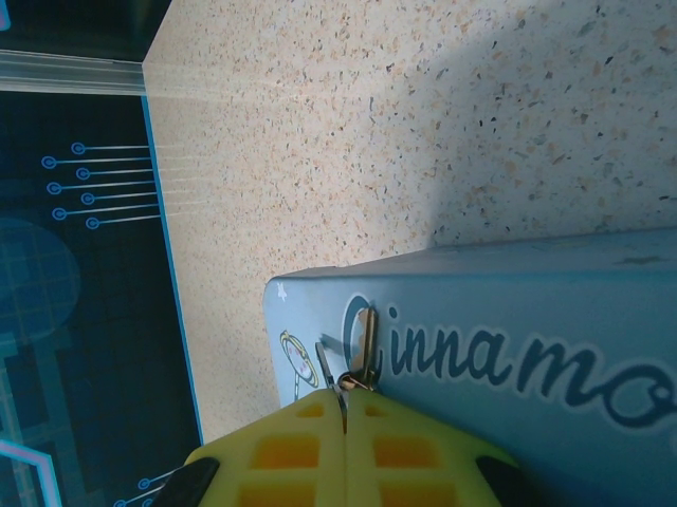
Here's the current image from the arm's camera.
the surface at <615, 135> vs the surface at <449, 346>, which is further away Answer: the surface at <615, 135>
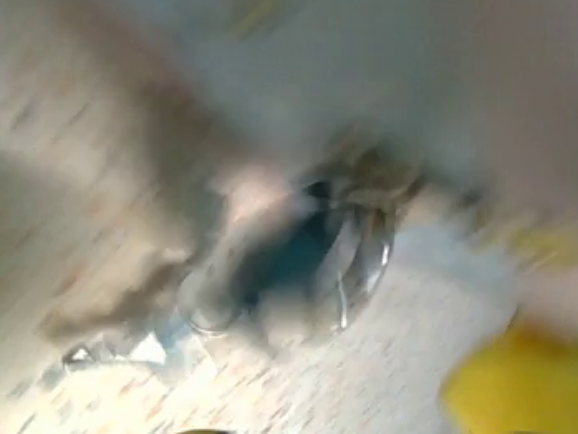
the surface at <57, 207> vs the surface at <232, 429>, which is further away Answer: the surface at <232, 429>
